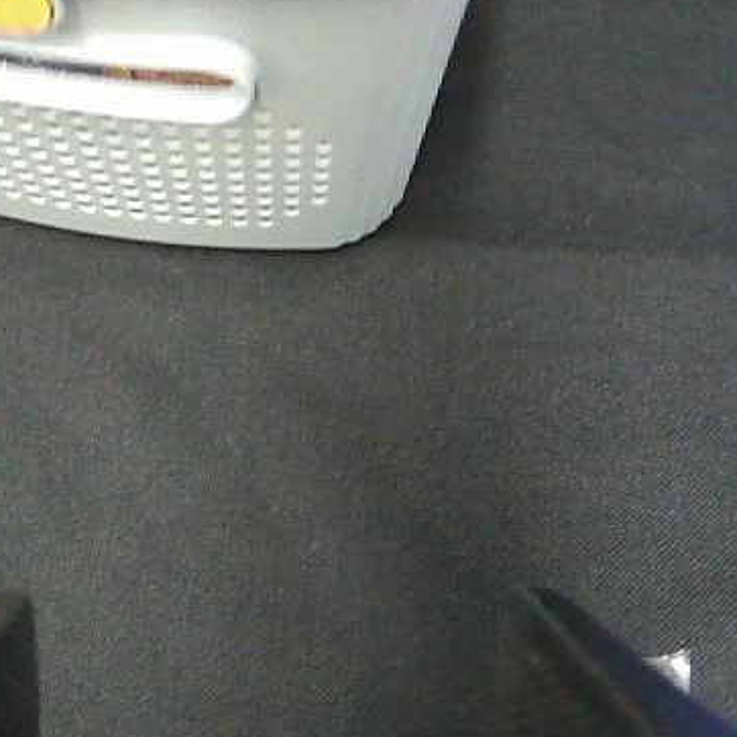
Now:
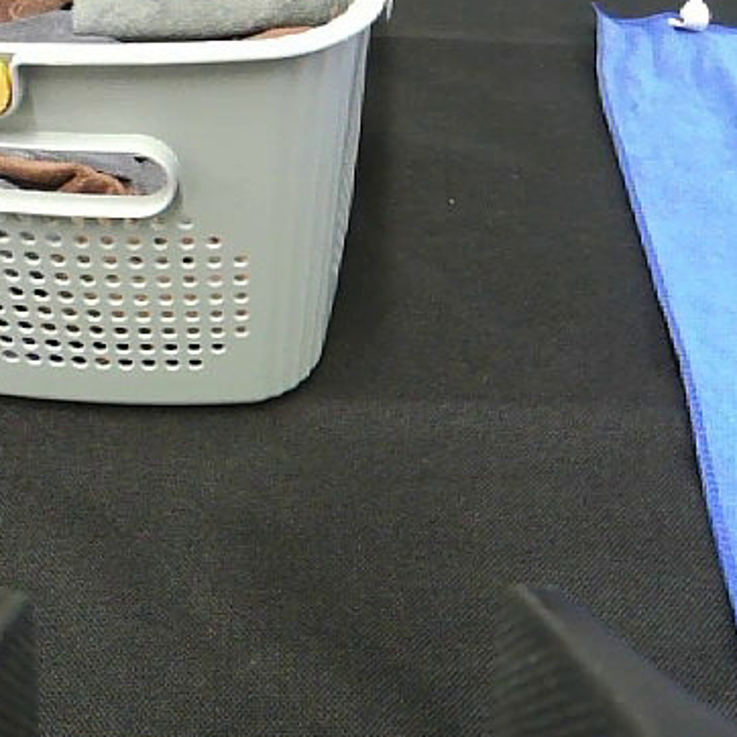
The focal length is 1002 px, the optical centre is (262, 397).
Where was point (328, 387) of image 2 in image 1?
[411, 226]
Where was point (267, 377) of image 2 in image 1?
[344, 230]
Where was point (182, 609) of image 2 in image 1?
[246, 485]
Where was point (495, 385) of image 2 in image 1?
[598, 228]
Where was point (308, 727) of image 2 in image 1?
[364, 615]
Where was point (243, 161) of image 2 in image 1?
[336, 69]
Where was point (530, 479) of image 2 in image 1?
[619, 351]
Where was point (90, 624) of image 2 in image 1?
[156, 496]
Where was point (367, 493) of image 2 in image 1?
[442, 361]
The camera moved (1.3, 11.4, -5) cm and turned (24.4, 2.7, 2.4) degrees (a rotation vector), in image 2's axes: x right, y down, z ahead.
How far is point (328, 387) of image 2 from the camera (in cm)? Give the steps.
In image 1: (411, 226)
Lens distortion: small
With the camera's turn undone = (411, 226) rotated by (-24.4, -2.7, -2.4) degrees = (366, 655)
Parallax in y = 655 - 387 = 268 px
Pixels from centre = 655 - 397 = 258 px
Depth = (focal length * move down - pixels from centre * move ahead) / parallax = (1002 * 11.4 - 258 * (-5)) / 268 = (11422.8 - (-1290)) / 268 = 12712.8 / 268 = 47.4 cm
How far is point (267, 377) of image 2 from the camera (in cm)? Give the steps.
In image 1: (344, 230)
Lens distortion: small
With the camera's turn undone = (344, 230) rotated by (-24.4, -2.7, -2.4) degrees = (299, 662)
Parallax in y = 662 - 377 = 285 px
Pixels from centre = 662 - 397 = 265 px
Depth = (focal length * move down - pixels from centre * move ahead) / parallax = (1002 * 11.4 - 265 * (-5)) / 285 = (11422.8 - (-1325)) / 285 = 12747.8 / 285 = 44.7 cm
